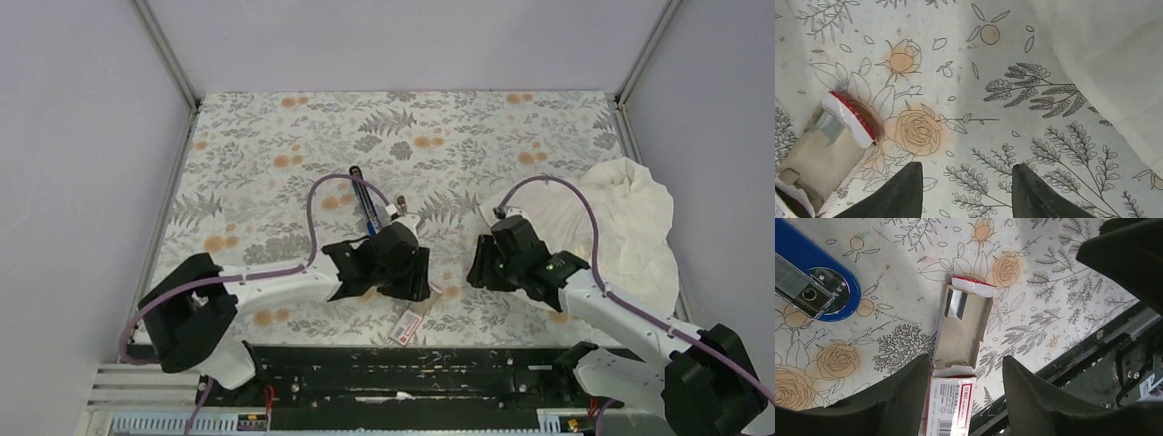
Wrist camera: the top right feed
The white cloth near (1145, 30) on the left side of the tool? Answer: no
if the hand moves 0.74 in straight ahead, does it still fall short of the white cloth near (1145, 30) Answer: yes
